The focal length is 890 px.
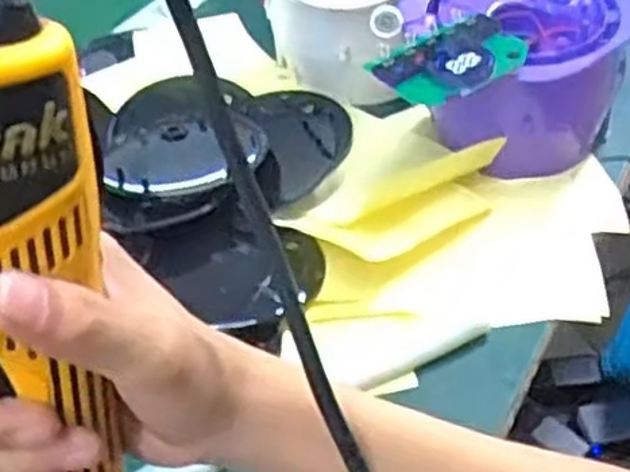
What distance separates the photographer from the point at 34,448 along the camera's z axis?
281 mm

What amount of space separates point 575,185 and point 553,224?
0.126ft

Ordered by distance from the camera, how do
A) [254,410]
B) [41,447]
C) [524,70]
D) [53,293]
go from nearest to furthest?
1. [53,293]
2. [41,447]
3. [254,410]
4. [524,70]

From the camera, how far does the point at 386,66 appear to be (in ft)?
1.680

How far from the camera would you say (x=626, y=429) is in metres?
1.280

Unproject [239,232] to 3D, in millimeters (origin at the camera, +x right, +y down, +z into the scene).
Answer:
(-44, -3, 540)

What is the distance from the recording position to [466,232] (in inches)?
20.72

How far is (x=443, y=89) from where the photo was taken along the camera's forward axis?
485 mm

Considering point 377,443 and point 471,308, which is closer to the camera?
point 377,443

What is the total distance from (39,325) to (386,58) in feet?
1.045

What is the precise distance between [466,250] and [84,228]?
30.5cm

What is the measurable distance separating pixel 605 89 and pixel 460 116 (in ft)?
0.313

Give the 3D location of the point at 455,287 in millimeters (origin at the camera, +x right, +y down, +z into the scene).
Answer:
(82, 30, 509)

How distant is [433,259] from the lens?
51.7 cm

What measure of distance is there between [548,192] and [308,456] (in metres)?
0.295

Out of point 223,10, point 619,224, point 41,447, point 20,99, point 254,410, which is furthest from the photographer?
point 223,10

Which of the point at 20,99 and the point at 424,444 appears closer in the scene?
the point at 20,99

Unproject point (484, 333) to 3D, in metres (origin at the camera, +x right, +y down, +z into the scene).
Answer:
(0.095, 0.054, 0.490)

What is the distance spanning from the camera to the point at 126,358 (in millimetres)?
262

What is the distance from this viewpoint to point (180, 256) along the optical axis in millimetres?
541

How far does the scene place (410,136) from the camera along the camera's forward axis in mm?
608

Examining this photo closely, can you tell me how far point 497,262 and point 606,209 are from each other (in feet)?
0.292

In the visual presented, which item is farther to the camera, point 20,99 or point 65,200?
point 65,200
